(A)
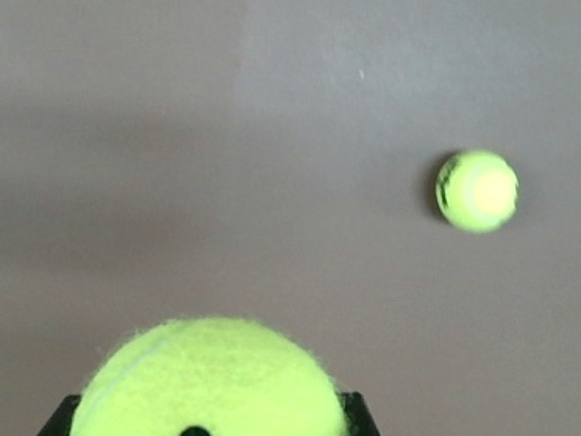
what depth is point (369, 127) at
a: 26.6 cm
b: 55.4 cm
b
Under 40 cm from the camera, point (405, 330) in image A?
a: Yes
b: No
b
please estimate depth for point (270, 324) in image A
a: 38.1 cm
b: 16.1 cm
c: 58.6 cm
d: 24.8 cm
c
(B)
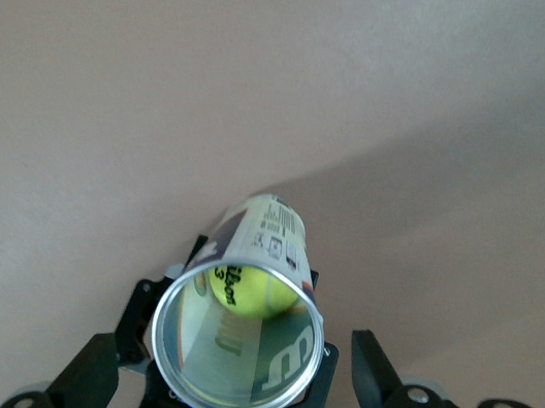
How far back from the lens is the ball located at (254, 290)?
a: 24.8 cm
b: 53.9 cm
a
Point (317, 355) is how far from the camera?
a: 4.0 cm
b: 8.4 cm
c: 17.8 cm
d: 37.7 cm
c
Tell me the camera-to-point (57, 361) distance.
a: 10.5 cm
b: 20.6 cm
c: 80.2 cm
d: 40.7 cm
d
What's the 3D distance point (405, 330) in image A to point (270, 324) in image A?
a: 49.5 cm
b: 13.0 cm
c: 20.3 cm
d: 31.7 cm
b
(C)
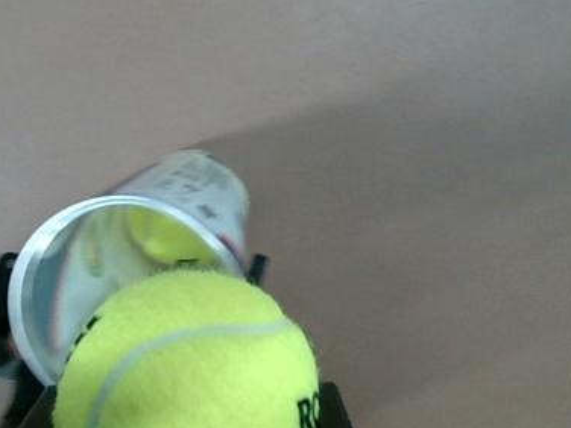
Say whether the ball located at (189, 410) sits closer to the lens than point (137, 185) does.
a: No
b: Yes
b
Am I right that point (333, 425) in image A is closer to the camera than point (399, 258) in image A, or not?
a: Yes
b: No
a
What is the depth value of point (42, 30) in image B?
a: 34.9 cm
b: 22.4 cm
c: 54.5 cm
a
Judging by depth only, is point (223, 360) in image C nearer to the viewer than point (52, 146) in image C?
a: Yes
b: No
a
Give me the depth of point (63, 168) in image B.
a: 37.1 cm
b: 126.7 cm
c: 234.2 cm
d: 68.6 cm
a
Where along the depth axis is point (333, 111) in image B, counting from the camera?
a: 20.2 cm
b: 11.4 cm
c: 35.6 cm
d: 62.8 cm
c
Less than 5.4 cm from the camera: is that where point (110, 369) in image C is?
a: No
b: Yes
a
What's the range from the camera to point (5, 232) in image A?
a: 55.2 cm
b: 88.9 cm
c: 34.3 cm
a
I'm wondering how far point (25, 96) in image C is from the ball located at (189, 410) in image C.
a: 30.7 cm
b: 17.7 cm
a
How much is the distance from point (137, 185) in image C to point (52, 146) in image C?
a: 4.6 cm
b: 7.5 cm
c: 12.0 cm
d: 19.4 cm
d
